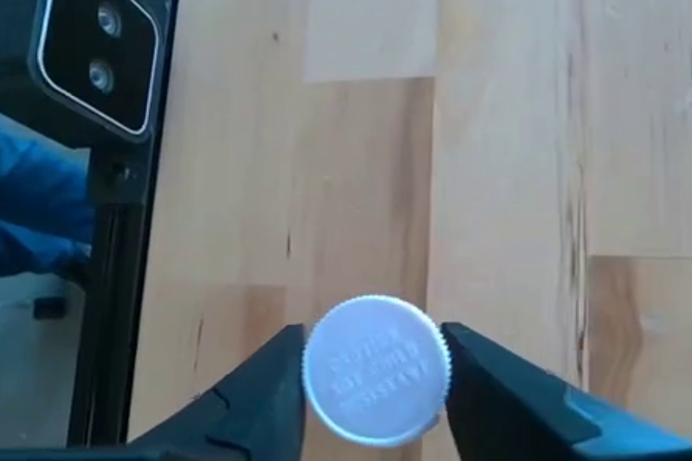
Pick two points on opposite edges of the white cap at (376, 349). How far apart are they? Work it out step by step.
Physical size ≈ 2.6 cm
Edges: (376, 296), (376, 446)
Size in pixels = 446 − 296 = 150 px
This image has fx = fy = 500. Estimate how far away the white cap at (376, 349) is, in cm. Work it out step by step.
Depth = focal length × physical size / size in pixels = 500 × 2.6 / 150 = 8.7 cm
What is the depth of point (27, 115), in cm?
13.9
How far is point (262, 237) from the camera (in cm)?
16.4
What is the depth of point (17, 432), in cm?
104.2
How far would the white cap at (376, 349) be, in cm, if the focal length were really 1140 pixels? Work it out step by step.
Depth = focal length × physical size / size in pixels = 1140 × 2.6 / 150 = 19.8 cm
